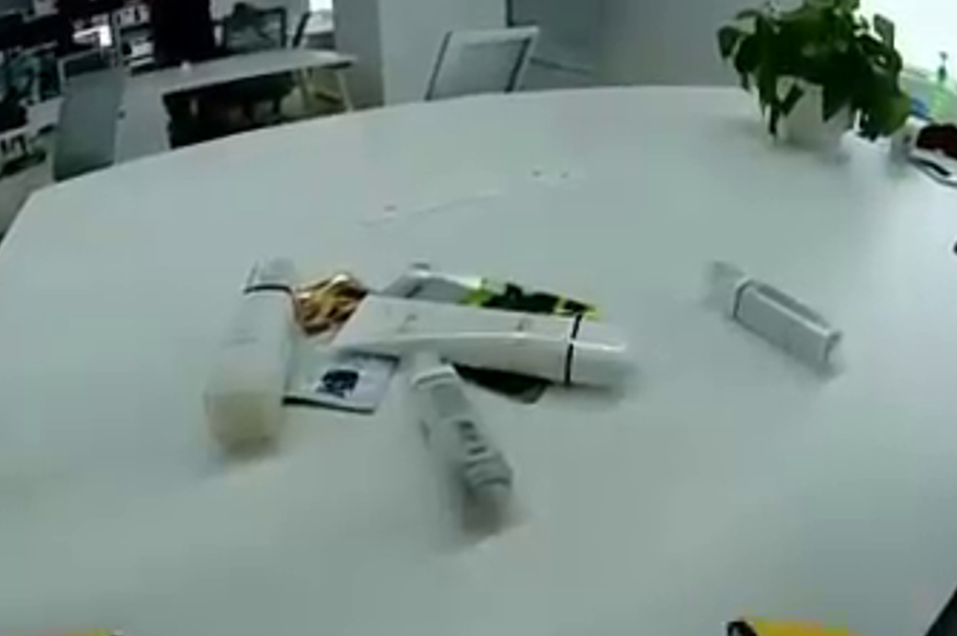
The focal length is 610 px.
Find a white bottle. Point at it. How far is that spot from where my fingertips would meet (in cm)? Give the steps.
Where the fingertips would meet: at (414, 590), depth ≈ 12.4 cm
White bottle: at (244, 399), depth ≈ 32.4 cm
Ahead = object depth − fingertip depth = 32.4 − 12.4 = 20.0 cm
Right of the fingertips ≈ -9.8 cm
Down from the fingertips ≈ -2.7 cm
Total distance = √(ahead² + right² + down²) = √(20.0² + (-9.8)² + (-2.7)²) = 22.4 cm
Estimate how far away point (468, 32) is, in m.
1.206
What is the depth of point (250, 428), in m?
0.330
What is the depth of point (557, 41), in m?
3.316
